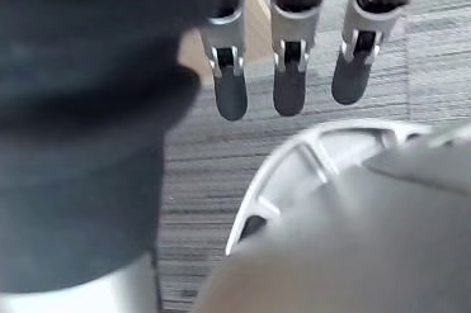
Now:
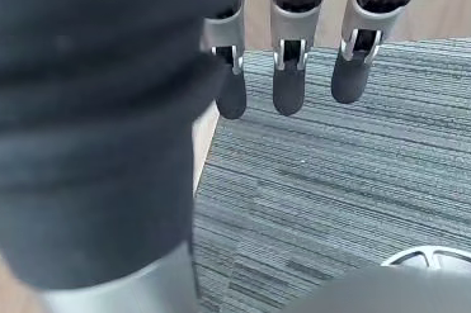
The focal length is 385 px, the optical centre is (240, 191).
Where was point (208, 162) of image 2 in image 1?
hidden
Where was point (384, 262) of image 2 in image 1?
hidden
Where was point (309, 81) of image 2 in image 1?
hidden
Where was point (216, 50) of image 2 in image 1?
on the gripper
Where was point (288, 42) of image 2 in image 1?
on the gripper
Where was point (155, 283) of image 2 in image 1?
on the gripper
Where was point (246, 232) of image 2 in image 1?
hidden
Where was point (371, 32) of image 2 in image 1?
on the gripper
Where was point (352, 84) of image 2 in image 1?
on the gripper
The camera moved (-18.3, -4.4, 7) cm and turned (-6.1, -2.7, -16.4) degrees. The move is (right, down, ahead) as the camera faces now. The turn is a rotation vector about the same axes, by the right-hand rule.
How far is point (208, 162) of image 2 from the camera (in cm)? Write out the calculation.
In image 1: hidden, so can't triangulate
Depth by eye ≈ 70.1 cm
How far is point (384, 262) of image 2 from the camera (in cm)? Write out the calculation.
In image 1: hidden, so can't triangulate
Depth by eye ≈ 56.8 cm
